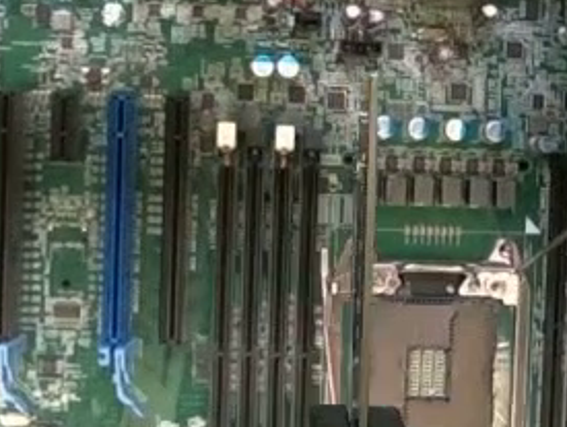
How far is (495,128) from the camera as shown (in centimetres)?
29.7

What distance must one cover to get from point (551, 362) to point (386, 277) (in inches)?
2.78

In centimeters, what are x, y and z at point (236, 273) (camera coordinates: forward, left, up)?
(30.2, 1.7, -2.2)

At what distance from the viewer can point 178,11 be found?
29.7 cm

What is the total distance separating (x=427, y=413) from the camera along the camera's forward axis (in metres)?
0.308

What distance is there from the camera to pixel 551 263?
0.999 ft

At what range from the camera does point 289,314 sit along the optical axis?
0.996ft

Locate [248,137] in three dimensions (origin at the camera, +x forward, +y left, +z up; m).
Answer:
(0.285, 0.012, 0.027)

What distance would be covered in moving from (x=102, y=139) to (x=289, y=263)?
83mm

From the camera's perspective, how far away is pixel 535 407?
31.1cm

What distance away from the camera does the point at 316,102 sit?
301 mm

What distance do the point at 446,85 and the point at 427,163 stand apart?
1.19 inches

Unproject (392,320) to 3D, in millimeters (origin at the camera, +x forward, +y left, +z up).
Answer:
(304, -41, -40)

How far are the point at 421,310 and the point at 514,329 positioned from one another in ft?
0.120

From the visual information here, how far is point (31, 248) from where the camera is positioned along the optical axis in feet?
0.985

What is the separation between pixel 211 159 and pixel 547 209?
128 millimetres

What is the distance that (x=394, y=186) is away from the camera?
0.975 feet

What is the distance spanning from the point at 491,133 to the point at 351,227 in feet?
0.204
